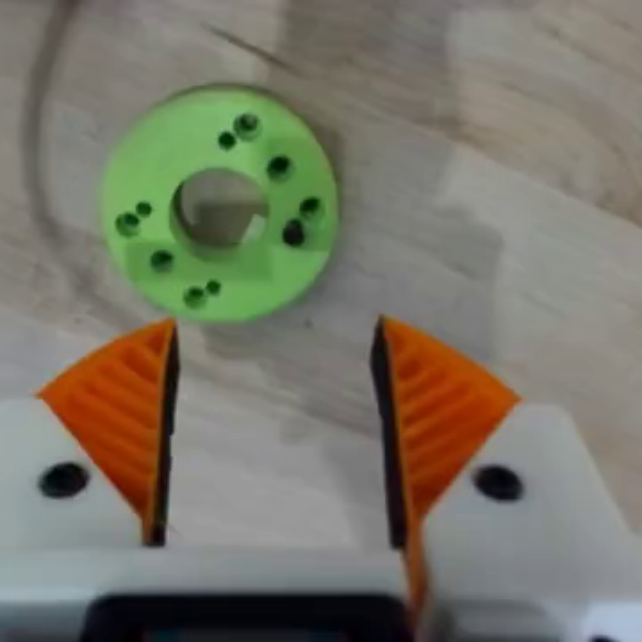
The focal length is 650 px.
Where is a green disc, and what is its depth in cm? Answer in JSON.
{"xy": [218, 127], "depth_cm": 22.8}
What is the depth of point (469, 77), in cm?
24.2
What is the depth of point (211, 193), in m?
0.26
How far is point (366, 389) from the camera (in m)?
0.30
